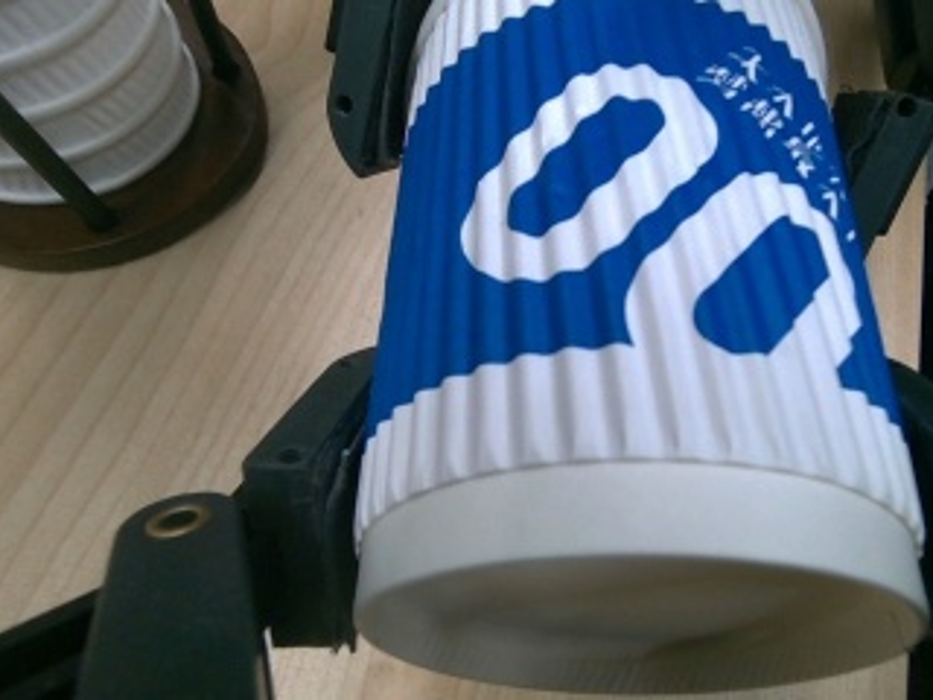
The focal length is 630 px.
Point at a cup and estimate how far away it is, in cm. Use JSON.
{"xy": [622, 366], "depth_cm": 5.3}
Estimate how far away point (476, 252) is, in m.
0.06
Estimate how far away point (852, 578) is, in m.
0.05
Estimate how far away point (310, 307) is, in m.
0.19
